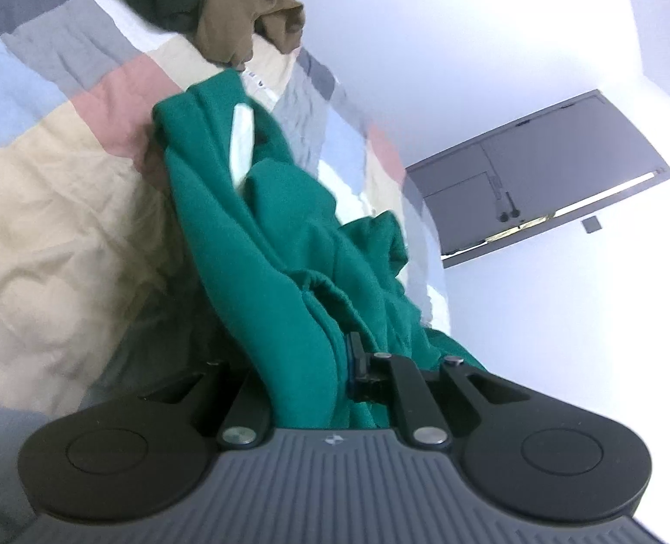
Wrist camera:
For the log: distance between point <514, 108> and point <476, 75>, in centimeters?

42.4 cm

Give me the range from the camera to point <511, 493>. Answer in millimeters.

42 mm

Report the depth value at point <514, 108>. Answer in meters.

1.849 m

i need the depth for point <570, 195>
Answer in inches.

57.7 in

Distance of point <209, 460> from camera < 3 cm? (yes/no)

no

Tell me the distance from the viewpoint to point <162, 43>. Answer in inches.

14.4 in

